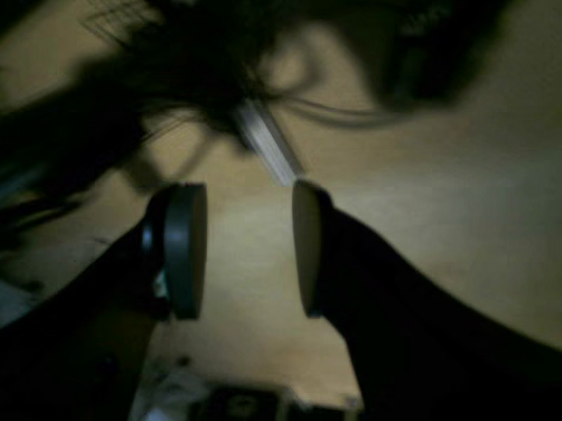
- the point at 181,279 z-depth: 8.4 cm
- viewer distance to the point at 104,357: 6.2 cm
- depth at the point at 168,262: 8.1 cm
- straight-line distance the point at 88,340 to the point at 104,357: 0.9 cm
